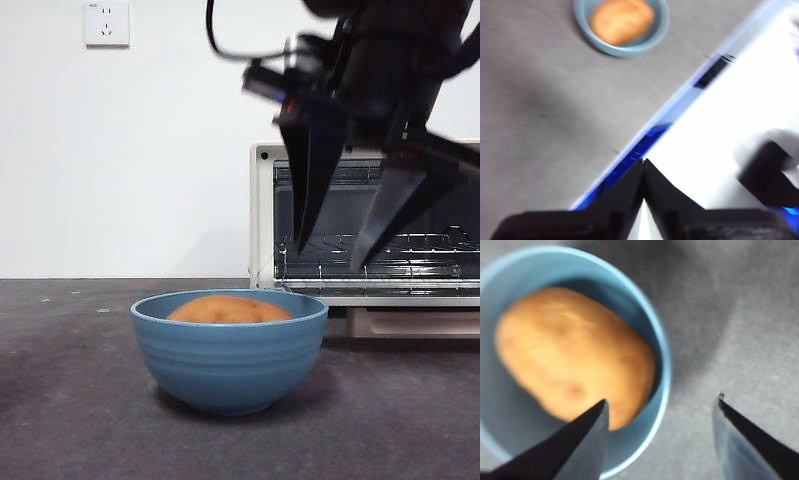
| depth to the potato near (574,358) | 170 millimeters |
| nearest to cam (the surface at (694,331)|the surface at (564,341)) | the surface at (564,341) |
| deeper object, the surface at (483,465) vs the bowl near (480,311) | the surface at (483,465) |
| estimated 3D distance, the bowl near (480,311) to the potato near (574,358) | 62 millimeters |
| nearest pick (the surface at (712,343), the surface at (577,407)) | the surface at (577,407) |
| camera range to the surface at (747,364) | 201 millimeters |
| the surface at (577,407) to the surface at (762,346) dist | 109 millimeters |
